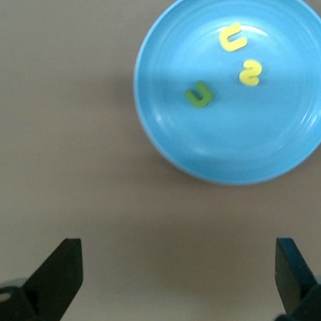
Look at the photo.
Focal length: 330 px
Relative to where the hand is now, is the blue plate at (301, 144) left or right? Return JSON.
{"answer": "right"}

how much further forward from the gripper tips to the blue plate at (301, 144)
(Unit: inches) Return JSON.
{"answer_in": 6.7}

